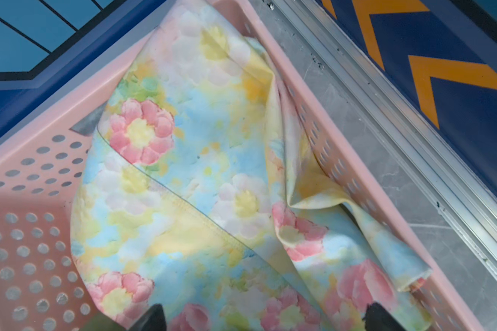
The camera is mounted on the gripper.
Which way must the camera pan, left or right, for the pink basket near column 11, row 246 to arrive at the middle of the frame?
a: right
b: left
b: left
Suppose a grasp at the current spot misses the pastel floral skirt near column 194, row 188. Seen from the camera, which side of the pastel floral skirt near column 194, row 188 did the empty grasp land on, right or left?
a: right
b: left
a: right
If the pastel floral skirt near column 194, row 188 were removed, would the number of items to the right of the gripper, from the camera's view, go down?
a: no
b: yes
a: no
